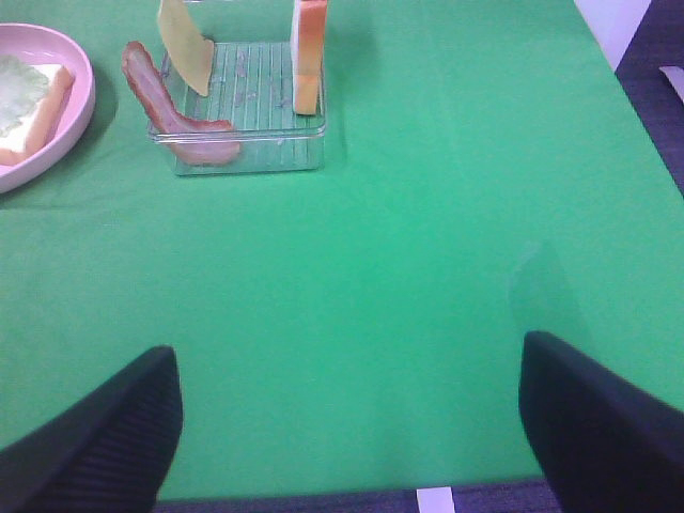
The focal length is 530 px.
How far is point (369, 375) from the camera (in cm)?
34.3
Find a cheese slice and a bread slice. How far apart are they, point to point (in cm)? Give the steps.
Cheese slice: pixel (307, 37), depth ≈ 40.3 cm
Bread slice: pixel (29, 136), depth ≈ 43.2 cm
Gap across the image ≈ 23.4 cm
Depth gap = 43.2 - 40.3 = 2.9 cm
Distance = sqrt(gap across the image^2 + depth gap^2) = sqrt(23.4^2 + 2.9^2) = 23.6 cm
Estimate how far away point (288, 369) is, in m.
0.346
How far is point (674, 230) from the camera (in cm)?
40.7
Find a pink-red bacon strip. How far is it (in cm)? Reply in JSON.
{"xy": [143, 77], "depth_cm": 39.0}
